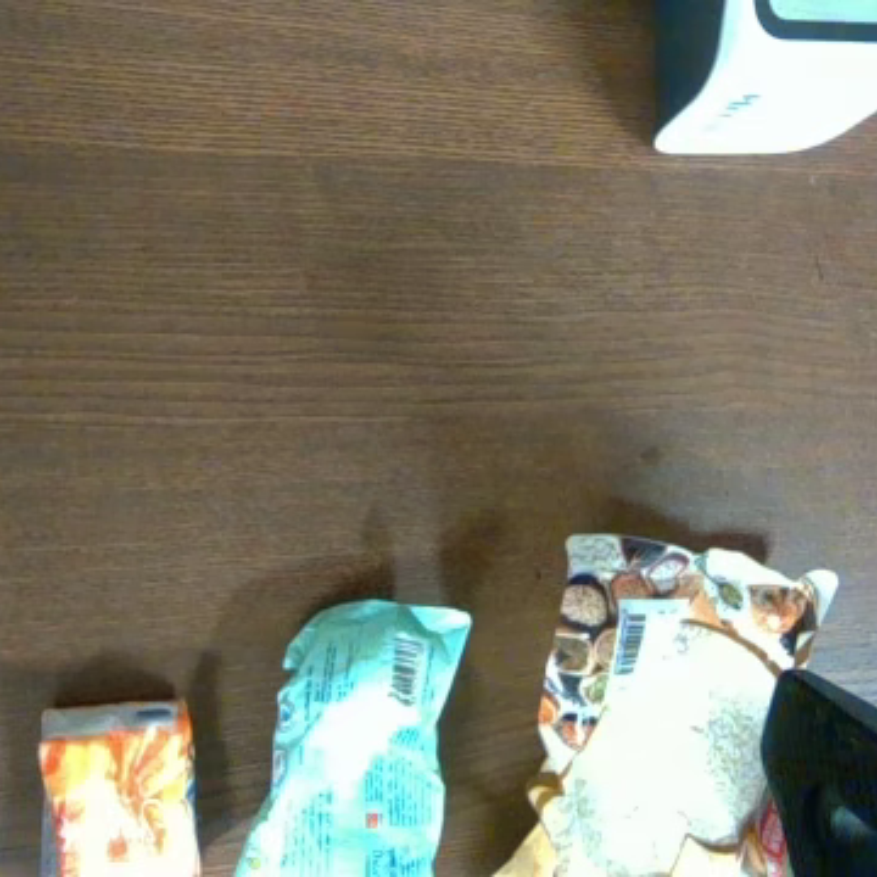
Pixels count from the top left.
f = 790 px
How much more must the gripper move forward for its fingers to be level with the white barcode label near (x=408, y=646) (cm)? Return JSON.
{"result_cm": 15.6}
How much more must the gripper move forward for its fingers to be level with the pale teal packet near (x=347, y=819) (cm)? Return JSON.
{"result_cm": 12.6}
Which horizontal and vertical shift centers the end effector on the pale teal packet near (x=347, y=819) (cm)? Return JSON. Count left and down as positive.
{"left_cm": 1.2, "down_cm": 17.8}
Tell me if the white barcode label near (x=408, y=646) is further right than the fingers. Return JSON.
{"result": true}
